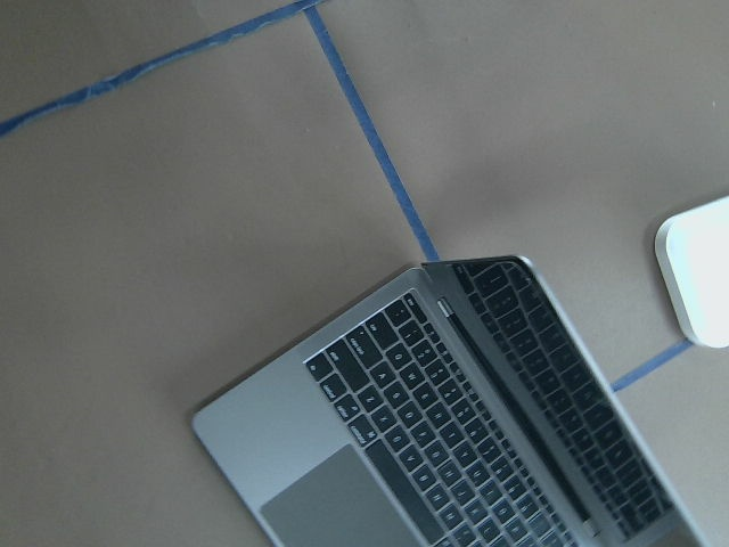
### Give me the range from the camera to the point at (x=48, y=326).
approx. 38.3 centimeters

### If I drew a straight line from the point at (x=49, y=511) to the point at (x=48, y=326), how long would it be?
approx. 13.3 centimeters

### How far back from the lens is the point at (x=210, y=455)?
approx. 40.0 centimeters

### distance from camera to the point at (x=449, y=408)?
approx. 42.7 centimeters

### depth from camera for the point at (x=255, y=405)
approx. 40.2 centimeters

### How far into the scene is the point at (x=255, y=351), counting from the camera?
approx. 40.7 centimeters

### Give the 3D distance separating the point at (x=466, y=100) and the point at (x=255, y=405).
approx. 29.8 centimeters

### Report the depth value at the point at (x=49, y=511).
approx. 38.0 centimeters

